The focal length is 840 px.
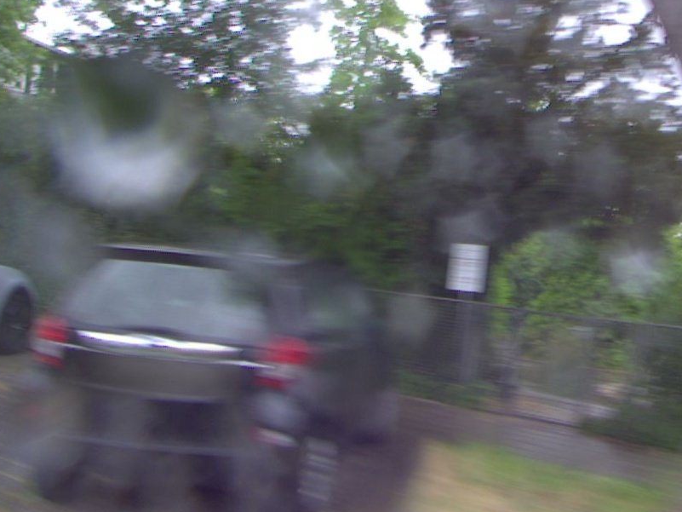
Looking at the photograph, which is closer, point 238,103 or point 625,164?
point 625,164

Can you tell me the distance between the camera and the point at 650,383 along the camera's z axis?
865 cm

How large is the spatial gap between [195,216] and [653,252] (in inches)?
287

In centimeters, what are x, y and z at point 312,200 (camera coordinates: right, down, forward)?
(-39, -81, 1344)

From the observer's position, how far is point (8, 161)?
697 inches

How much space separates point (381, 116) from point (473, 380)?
14.3 feet

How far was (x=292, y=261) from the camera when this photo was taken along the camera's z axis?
522 inches

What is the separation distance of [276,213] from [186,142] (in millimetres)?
2976

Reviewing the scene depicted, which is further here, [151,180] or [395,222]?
[151,180]

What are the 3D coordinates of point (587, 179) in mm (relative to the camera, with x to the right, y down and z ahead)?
(3207, -980, 10668)

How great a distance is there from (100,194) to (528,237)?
27.7 ft

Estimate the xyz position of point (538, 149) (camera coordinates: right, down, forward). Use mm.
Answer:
(2352, -1229, 9882)

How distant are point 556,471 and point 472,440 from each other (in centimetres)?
86

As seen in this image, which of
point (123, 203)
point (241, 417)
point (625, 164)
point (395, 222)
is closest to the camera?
point (241, 417)

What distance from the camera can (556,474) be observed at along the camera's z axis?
21.0 ft

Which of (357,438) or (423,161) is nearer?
(357,438)

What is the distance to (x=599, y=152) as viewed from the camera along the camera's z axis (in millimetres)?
9272

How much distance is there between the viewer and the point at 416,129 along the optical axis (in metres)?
12.0

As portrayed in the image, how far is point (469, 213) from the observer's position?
11307 mm

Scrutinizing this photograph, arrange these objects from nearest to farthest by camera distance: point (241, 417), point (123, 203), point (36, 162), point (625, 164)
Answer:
point (241, 417) < point (625, 164) < point (123, 203) < point (36, 162)

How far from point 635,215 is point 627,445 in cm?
332

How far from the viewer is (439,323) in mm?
11429

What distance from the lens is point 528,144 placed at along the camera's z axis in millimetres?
9773
